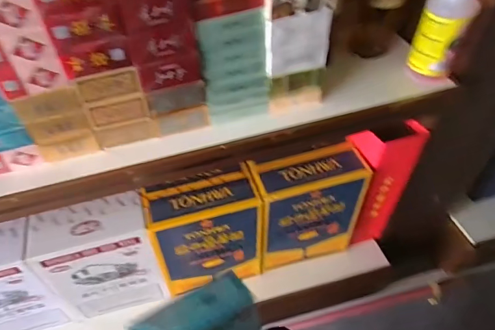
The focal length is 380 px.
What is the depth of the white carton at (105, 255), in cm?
85.6
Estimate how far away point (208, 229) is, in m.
0.831
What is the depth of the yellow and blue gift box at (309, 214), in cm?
92.2
